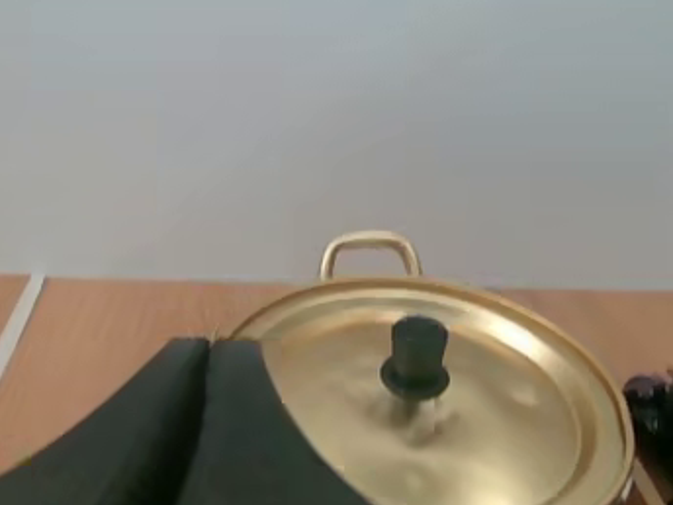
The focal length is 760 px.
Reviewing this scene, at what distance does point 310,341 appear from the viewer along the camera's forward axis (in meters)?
0.352

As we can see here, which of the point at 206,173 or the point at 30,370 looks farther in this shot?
the point at 206,173

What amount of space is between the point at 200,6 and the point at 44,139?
0.131 m

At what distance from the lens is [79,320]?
1.549 feet

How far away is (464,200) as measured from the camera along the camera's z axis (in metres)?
0.507

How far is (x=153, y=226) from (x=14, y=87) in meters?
0.124

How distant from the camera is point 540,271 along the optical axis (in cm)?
53.8

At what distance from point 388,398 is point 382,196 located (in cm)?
21.3

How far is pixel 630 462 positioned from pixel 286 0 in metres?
0.299

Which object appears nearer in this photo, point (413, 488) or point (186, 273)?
point (413, 488)

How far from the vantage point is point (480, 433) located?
0.301 meters

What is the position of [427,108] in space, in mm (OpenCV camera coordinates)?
(56, -90, 474)

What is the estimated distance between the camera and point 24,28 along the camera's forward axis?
0.430m

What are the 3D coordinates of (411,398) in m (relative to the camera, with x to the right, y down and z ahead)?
(0.029, 0.057, 0.309)

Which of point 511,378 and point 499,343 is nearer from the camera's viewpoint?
point 511,378

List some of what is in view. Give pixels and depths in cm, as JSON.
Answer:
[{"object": "pot", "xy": [515, 496], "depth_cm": 27.7}]

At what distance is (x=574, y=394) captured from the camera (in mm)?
331

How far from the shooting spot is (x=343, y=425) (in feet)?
0.978
